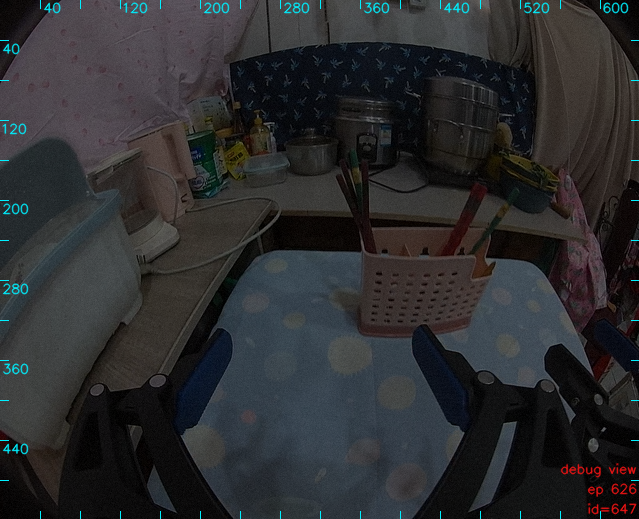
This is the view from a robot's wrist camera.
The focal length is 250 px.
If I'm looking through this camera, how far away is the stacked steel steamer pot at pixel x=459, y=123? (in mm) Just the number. 569
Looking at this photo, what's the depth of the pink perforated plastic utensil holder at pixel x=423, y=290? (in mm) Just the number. 282
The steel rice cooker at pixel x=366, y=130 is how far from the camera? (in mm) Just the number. 730
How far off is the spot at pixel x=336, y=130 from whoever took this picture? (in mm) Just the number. 796
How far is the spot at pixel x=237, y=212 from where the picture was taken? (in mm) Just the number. 554
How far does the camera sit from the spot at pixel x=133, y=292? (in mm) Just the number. 286
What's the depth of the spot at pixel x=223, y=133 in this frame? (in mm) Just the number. 869
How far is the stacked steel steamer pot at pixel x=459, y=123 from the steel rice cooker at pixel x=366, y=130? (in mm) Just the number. 311
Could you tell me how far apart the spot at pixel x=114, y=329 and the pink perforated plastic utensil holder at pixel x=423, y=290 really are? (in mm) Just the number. 436
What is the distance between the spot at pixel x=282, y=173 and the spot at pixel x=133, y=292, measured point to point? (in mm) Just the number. 576
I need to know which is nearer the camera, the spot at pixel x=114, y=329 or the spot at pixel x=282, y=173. spot at pixel x=114, y=329
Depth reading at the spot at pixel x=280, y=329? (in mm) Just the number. 364
